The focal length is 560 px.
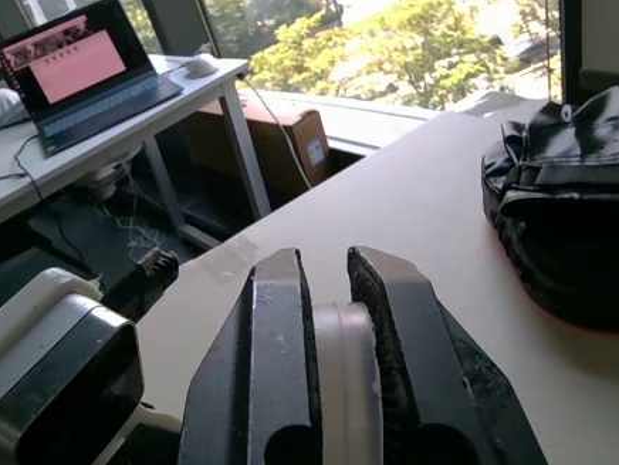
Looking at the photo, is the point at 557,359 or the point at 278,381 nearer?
the point at 278,381

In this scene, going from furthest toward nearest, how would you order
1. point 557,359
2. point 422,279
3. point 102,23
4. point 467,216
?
point 102,23 → point 467,216 → point 557,359 → point 422,279

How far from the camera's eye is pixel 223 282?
0.594m

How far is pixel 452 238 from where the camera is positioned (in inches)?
21.36

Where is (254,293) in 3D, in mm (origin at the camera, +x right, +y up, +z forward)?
(-8, -9, 81)

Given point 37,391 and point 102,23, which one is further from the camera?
point 102,23

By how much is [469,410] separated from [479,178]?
57.0 centimetres

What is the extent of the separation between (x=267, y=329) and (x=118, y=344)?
78 millimetres

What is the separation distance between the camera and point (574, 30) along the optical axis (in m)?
0.722

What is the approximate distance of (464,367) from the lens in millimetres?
71

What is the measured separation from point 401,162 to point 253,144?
0.679 meters

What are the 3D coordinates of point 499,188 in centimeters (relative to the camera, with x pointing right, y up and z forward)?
(14.5, 3.3, 46.3)

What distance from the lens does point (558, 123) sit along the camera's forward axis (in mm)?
481

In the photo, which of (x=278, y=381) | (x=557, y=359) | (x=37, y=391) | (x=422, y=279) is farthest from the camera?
(x=557, y=359)

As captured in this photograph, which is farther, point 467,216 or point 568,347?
point 467,216

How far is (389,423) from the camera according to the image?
0.070 metres

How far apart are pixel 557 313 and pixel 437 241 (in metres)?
0.138

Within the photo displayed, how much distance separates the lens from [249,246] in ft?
2.073

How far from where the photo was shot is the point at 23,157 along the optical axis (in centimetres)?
100.9

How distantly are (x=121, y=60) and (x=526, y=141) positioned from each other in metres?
0.855

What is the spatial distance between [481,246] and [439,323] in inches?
18.28

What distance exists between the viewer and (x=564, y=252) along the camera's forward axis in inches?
16.12

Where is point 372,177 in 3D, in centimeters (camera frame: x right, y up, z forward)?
(7.0, 6.2, 67.5)
